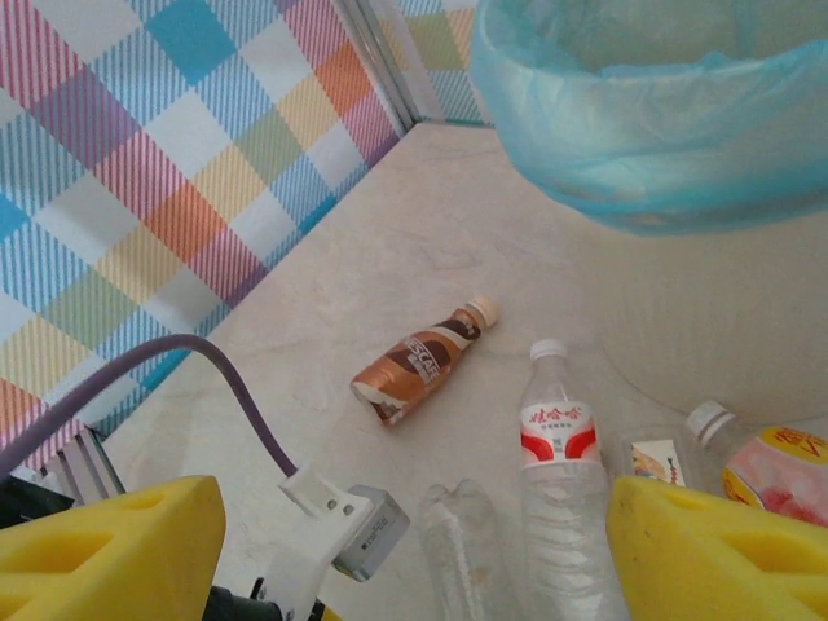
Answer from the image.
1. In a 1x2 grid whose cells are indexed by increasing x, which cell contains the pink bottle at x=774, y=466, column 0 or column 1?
column 1
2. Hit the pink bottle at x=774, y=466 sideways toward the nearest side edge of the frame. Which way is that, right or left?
right
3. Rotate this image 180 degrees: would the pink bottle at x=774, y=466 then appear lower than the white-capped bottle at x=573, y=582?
yes
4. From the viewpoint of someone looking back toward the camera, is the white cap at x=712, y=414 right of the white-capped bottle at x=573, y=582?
no
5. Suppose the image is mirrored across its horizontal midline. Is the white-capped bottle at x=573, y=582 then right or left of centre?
right
